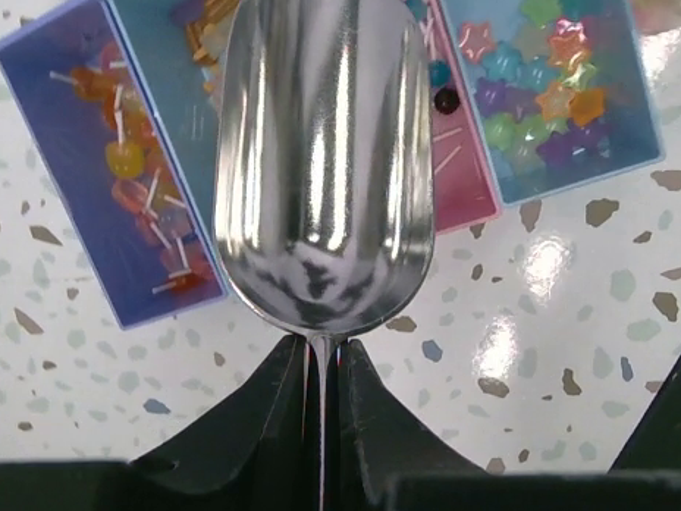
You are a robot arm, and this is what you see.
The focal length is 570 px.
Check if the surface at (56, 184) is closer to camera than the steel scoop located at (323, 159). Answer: no
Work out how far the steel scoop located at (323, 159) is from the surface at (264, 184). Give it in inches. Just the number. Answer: 0.6
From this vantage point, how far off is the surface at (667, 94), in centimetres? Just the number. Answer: 29.9
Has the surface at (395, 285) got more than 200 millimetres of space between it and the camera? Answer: no
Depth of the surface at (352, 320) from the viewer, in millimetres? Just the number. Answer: 132
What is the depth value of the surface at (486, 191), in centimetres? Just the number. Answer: 28.5
